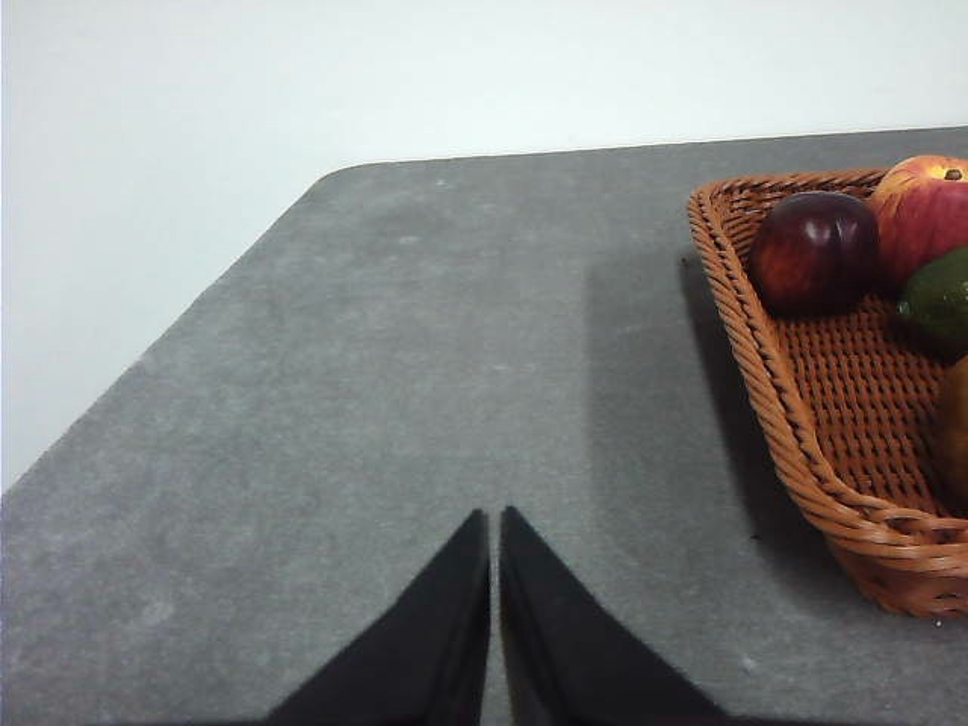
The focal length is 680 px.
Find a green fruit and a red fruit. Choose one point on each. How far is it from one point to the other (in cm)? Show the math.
Green fruit: at (932, 303), depth ≈ 31.0 cm
Red fruit: at (814, 242), depth ≈ 33.9 cm
Difference across the image ≈ 5.1 cm
Depth difference = 33.9 − 31.0 = 2.9 cm
Distance = √(difference across the image² + depth difference²) = √(5.1² + 2.9²) = 5.9 cm
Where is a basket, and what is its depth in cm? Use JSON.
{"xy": [841, 389], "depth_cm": 31.8}
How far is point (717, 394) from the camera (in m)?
0.34
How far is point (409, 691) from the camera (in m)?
0.07
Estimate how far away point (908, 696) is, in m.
0.21
